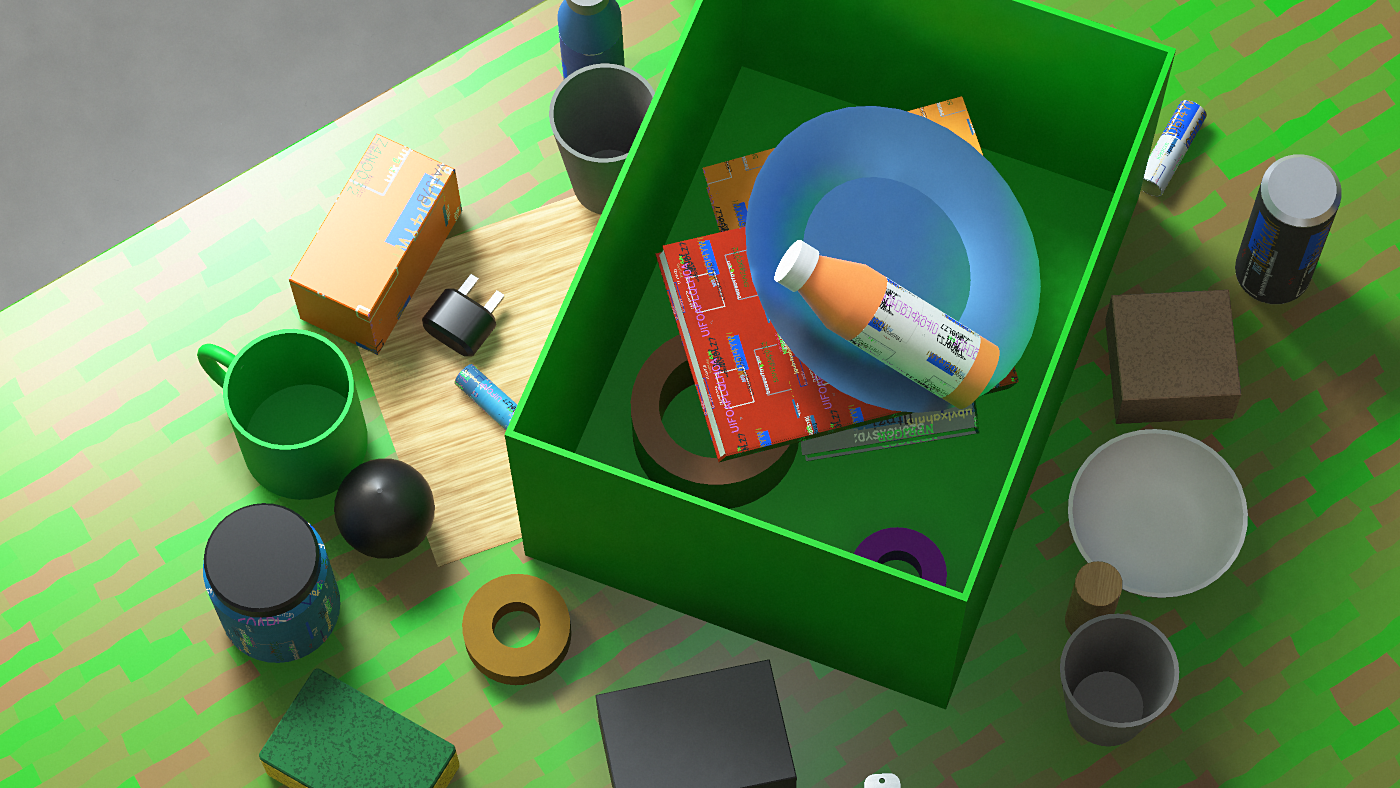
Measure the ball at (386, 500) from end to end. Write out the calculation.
Physical size ≈ 6.6 cm
Opposite edges: (368, 555), (400, 461)
Size in the image = √((400 − 368)² + (555 − 461)²) = 99 px
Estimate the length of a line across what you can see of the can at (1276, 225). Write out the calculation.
Physical size ≈ 5.1 cm
Opposite edges: (1250, 217), (1324, 241)
Size in the image = √((1324 − 1250)² + (241 − 217)²) = 78 px
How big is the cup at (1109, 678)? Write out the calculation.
Physical size ≈ 8.1 cm
Opposite edges: (1068, 716), (1161, 633)
Size in the image = √((1161 − 1068)² + (716 − 633)²) = 125 px
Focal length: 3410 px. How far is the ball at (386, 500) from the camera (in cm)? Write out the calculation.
Distance = focal length × physical size / size in the image = 3410 × 6.6 / 99 = 227.3 cm
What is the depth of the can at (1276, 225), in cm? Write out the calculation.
Distance = focal length × physical size / size in the image = 3410 × 5.1 / 78 = 223.0 cm
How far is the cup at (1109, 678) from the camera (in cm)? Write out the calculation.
Distance = focal length × physical size / size in the image = 3410 × 8.1 / 125 = 221.0 cm
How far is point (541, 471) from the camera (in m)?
2.121
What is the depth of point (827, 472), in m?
2.306
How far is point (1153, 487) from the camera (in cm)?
229.9
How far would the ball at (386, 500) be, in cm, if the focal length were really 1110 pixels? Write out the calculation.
Distance = focal length × physical size / size in the image = 1110 × 6.6 / 99 = 74.0 cm
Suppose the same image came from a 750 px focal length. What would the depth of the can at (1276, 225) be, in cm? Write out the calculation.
Distance = focal length × physical size / size in the image = 750 × 5.1 / 78 = 49.0 cm
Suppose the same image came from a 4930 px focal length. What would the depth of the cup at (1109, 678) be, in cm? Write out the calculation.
Distance = focal length × physical size / size in the image = 4930 × 8.1 / 125 = 319.5 cm
